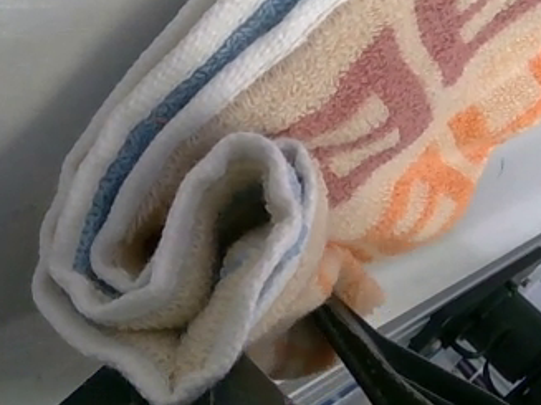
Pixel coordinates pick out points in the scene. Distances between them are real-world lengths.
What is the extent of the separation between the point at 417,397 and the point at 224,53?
0.318 feet

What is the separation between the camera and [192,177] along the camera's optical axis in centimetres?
10.1

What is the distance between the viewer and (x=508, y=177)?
346 millimetres

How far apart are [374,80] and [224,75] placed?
0.038 metres

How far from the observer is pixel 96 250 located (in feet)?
0.339

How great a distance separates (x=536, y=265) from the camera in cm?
62.6

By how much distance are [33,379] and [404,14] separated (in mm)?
120

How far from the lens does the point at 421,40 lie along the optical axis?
125 millimetres

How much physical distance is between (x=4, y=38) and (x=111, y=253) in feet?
0.124

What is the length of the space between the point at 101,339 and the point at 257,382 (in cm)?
2.6

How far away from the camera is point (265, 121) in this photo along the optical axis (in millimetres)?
112

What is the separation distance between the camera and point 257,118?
11.0cm

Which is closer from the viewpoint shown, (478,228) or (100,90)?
(100,90)

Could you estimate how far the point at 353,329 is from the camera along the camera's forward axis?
0.167 metres

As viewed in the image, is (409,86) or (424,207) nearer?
(409,86)

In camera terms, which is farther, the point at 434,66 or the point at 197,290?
the point at 434,66

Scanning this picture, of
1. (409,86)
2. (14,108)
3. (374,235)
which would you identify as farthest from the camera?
(374,235)

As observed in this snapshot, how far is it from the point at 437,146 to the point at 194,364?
0.314 feet

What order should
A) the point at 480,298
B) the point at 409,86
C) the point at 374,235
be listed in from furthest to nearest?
the point at 480,298 → the point at 374,235 → the point at 409,86

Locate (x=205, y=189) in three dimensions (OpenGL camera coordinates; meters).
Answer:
(-0.010, 0.002, -0.102)

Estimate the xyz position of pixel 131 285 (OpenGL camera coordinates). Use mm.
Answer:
(-23, -13, -103)

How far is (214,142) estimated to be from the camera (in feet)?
0.344

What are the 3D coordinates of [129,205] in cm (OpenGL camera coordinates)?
(-2.3, -0.1, -10.3)
